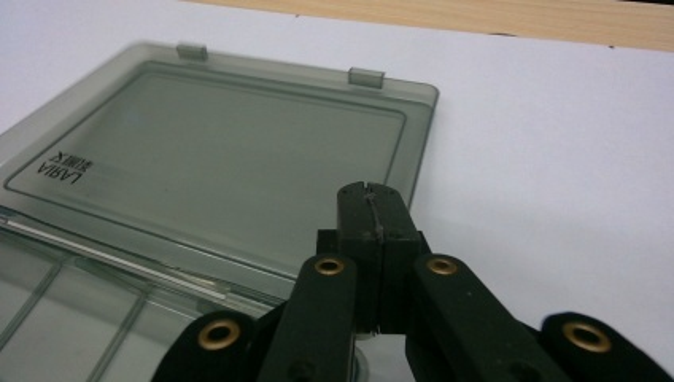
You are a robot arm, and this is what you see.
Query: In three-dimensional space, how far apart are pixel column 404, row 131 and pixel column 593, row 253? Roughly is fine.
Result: Just about 101 millimeters.
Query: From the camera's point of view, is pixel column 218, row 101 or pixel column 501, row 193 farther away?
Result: Pixel column 218, row 101, by depth.
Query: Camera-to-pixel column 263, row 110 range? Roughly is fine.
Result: Approximately 202 millimeters.
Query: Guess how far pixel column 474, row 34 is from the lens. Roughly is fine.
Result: Roughly 222 millimeters.
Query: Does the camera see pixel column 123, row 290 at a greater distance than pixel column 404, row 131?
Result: no
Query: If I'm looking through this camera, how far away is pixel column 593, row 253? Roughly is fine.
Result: It's 143 millimeters away.
